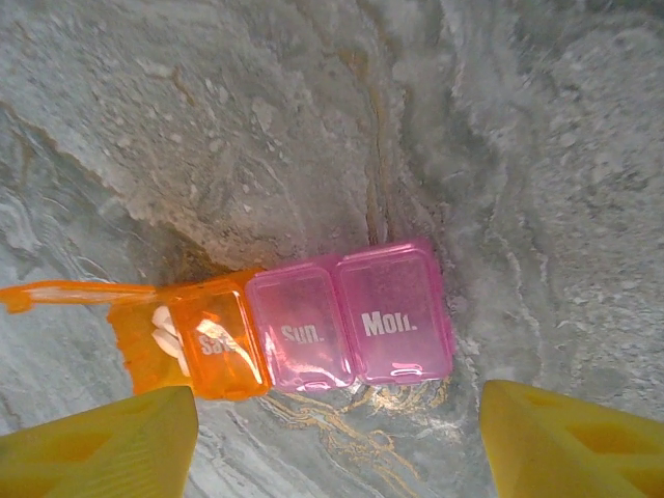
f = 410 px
To grasp the orange lid near (62,296), the jaws have to slide left.
The fingertips would draw level with the containers near (311,330) after a forward move of 0.030 m.
Measured sideways from the fingers, the position of the containers near (311,330) is 0.007 m left.
The forward offset of the orange lid near (62,296) from the gripper's fingertips along the approach axis is 0.027 m.
The up/down offset of the orange lid near (62,296) from the tool axis, in the end effector's frame, is 0.012 m up.
